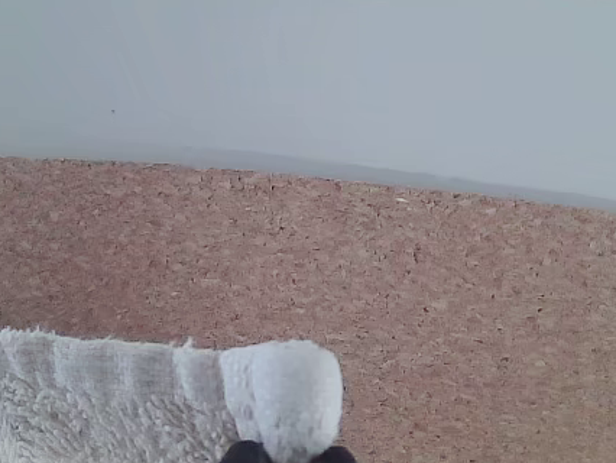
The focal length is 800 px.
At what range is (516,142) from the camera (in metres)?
0.166

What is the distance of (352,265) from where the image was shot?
0.159 meters

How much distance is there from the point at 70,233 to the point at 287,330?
53 mm

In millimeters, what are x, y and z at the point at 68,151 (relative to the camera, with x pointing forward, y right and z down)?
(177, -55, -19)

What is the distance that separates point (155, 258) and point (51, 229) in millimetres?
26

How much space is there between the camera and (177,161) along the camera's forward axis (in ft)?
0.569

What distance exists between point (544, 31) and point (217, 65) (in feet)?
0.247

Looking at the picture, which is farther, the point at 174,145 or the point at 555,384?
the point at 174,145

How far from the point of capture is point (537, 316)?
0.502 ft

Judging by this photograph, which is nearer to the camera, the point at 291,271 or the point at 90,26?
the point at 291,271

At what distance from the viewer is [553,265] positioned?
155mm

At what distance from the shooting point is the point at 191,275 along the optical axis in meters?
0.163

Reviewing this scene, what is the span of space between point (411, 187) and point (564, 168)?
0.034m

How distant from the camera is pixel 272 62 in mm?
176

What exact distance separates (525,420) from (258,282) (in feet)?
0.198

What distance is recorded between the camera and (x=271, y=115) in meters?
0.173

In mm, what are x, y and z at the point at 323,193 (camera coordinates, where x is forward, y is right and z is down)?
(164, 3, -8)

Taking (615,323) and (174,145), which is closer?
(615,323)

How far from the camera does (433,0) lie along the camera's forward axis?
17.5cm

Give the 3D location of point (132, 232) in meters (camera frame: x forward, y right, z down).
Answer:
(0.166, -0.037, 0.000)
